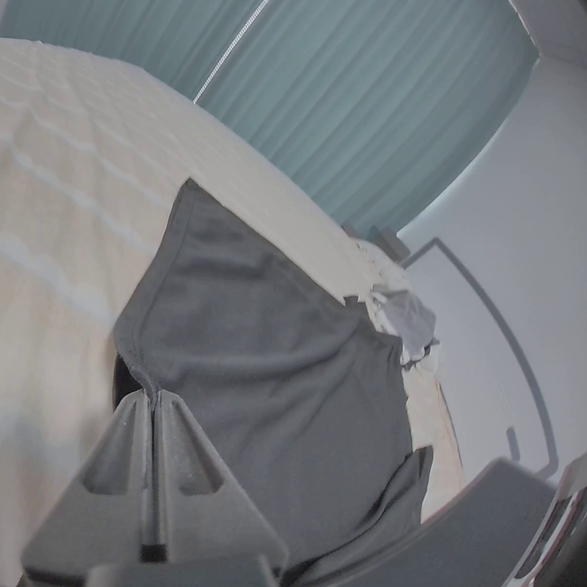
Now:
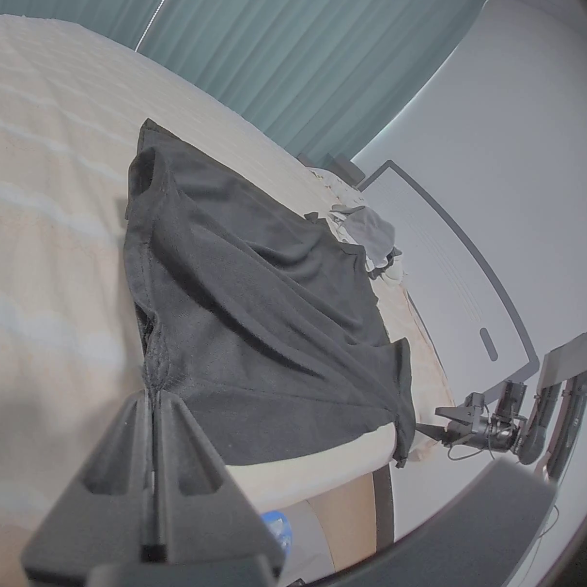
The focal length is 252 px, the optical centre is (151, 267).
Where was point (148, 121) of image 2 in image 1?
[189, 180]
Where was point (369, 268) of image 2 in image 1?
[404, 360]
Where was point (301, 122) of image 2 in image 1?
[350, 190]
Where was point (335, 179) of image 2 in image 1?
[380, 254]
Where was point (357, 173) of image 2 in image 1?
[402, 249]
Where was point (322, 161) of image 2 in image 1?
[367, 233]
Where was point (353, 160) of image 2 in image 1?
[399, 234]
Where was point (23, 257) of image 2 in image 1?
[5, 332]
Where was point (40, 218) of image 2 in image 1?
[38, 285]
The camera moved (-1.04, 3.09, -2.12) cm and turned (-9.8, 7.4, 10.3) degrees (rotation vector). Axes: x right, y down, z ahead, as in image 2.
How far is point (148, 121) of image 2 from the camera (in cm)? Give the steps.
Same point in image 1: (189, 180)
Lens distortion: too large to triangulate
Estimated depth ≈ 32.2 cm
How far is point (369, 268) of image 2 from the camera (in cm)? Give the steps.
Same point in image 1: (404, 360)
Lens distortion: too large to triangulate
Estimated depth ≈ 55.7 cm
